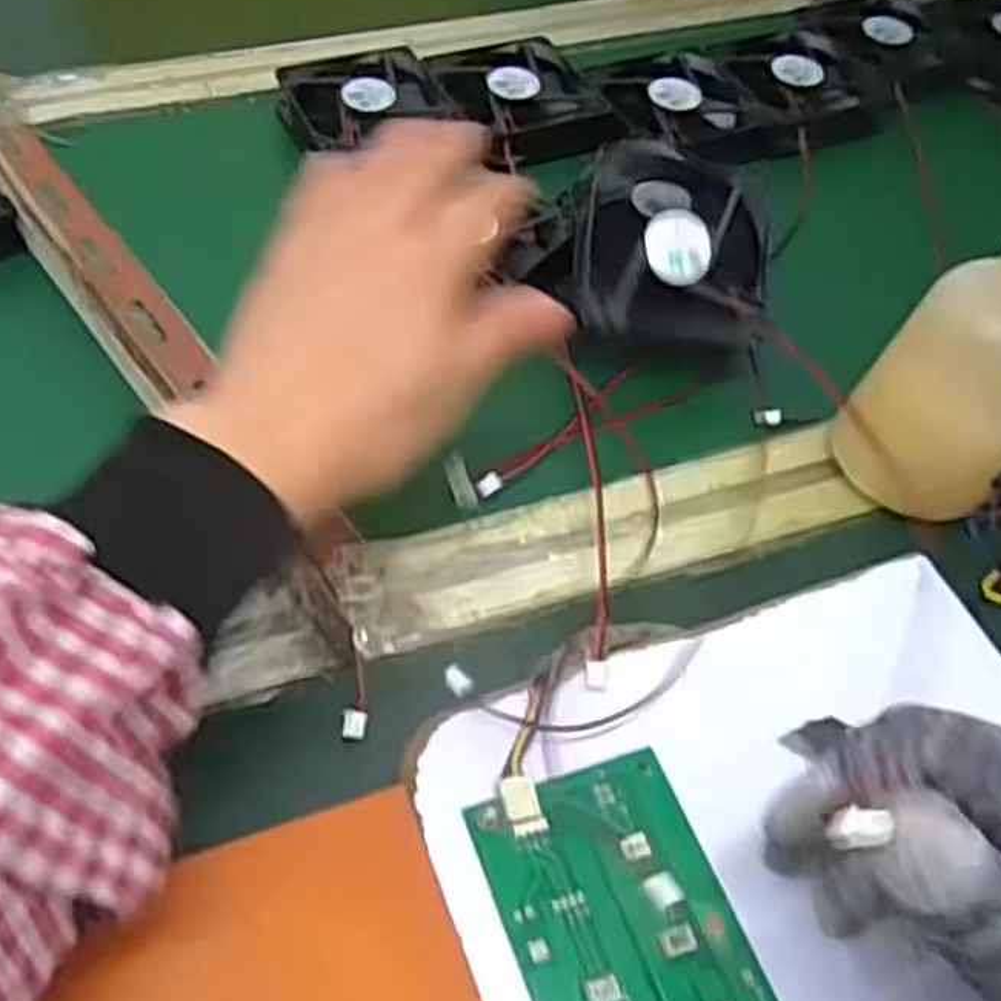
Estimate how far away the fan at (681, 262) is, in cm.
44.9
